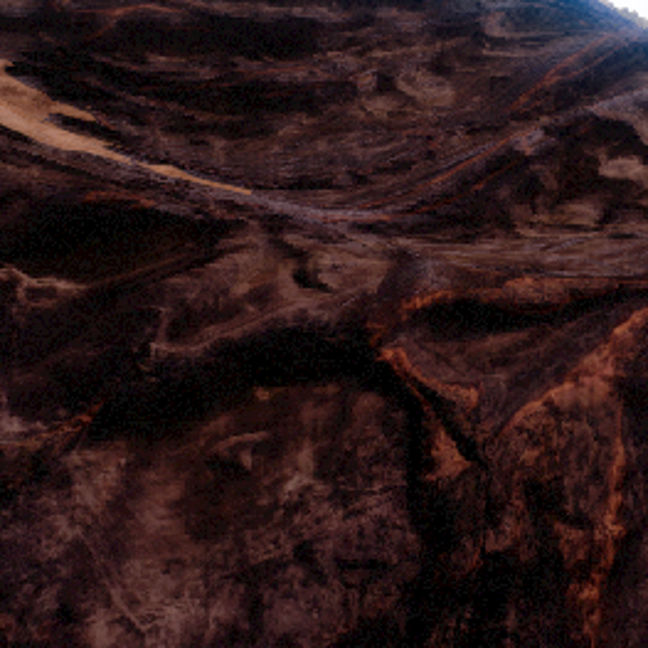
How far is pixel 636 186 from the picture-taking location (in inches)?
77.0

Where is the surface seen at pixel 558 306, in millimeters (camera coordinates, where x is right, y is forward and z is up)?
(401, 1309, 29)

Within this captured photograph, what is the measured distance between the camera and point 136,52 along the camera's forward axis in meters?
3.37

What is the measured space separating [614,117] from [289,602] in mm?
1776

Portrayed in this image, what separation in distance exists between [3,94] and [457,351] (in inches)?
81.9

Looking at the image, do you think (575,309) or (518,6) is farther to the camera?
(518,6)

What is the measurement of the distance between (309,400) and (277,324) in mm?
148

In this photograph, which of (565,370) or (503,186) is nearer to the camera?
(565,370)

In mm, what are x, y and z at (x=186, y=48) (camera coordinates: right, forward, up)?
(-581, 3462, 1206)

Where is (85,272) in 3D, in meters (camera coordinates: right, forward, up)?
(-0.36, 1.32, 0.09)

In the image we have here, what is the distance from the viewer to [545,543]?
1.04 m

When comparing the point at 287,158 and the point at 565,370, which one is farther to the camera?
the point at 287,158

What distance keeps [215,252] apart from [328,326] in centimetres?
26

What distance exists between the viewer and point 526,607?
1.00 metres

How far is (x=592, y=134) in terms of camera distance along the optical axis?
2181 millimetres

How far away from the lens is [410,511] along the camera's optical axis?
1.08 meters

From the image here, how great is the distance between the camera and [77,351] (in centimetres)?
122

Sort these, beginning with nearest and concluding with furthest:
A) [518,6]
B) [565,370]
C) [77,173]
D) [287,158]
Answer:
1. [565,370]
2. [77,173]
3. [287,158]
4. [518,6]

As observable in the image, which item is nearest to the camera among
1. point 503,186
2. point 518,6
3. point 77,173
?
point 77,173

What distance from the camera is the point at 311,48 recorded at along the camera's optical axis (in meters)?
3.58

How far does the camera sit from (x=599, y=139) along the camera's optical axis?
85.0 inches

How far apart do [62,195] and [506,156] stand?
4.11 feet

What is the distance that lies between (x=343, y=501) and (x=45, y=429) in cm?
39
